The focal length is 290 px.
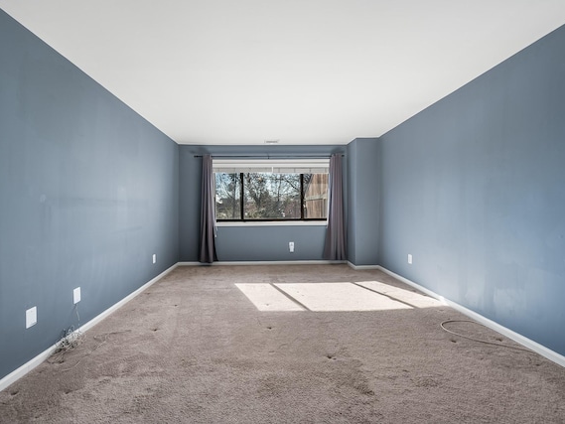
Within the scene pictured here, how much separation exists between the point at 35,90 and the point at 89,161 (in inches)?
29.2

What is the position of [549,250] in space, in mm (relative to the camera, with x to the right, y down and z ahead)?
(1894, 275, 2125)

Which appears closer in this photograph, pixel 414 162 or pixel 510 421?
pixel 510 421

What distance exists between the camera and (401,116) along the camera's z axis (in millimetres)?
3990

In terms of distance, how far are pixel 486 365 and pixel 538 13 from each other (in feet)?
7.59

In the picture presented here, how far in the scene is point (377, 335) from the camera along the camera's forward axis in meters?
2.50

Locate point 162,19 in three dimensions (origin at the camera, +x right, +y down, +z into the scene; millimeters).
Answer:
(-777, -1244, 1885)

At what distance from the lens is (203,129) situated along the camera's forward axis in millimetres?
4411

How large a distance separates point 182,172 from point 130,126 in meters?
1.91

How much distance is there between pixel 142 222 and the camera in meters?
3.83

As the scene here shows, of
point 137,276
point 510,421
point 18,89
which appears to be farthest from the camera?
point 137,276

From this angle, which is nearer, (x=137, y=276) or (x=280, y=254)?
(x=137, y=276)

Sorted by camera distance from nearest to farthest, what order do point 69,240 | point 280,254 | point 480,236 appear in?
point 69,240, point 480,236, point 280,254

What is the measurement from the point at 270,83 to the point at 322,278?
2856 mm

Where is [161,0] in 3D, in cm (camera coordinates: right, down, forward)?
(-71, -124, 171)

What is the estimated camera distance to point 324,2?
5.79ft

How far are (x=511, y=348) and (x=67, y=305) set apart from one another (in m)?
3.49

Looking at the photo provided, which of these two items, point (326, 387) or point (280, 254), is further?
point (280, 254)

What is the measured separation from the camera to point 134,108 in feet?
11.5

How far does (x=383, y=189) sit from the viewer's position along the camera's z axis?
492 centimetres

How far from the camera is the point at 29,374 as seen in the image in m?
1.89

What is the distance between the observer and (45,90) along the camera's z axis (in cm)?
212

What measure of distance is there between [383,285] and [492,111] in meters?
2.43
